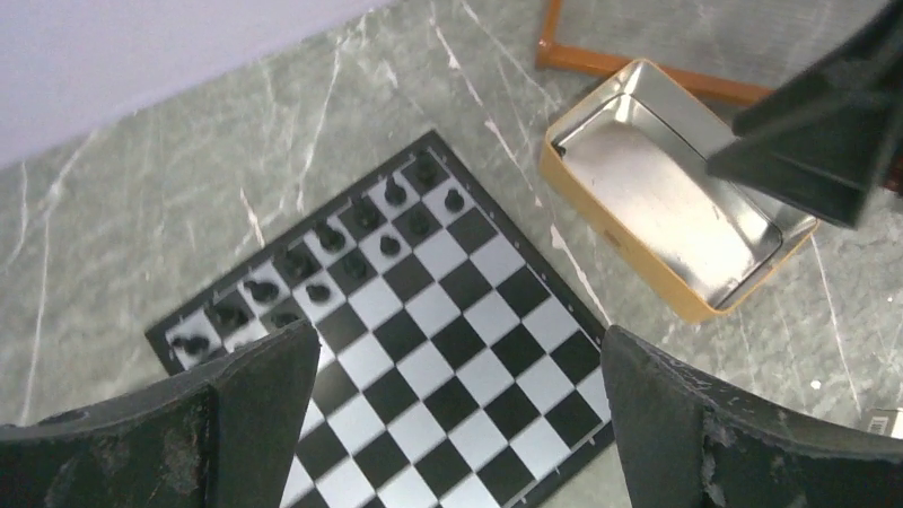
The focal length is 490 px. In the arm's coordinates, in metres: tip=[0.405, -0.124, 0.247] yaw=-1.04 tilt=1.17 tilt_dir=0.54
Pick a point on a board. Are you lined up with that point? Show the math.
Board: pixel (456, 420)
Where the gripper would land if it went straight down: (475, 382)
Error right in the image ~ -0.013 m
Error up in the image ~ -0.027 m
Image right, in the arm's axes = (cos(yaw), sin(yaw)) = (cos(-1.04), sin(-1.04)) = (0.506, -0.862)
Image up, in the arm's axes = (-sin(yaw), cos(yaw)) = (0.862, 0.506)
Move = error right * image right + error up * image up = -0.013 * (0.506, -0.862) + (-0.027) * (0.862, 0.506) = (-0.030, -0.002) m
New position = tip + move = (0.405, -0.124) + (-0.030, -0.002) = (0.375, -0.126) m
Length of the move = sqrt((-0.030)**2 + (-0.002)**2) = 0.030 m
Lined up (within 0.02 m)? 0.030 >= 0.02, so no
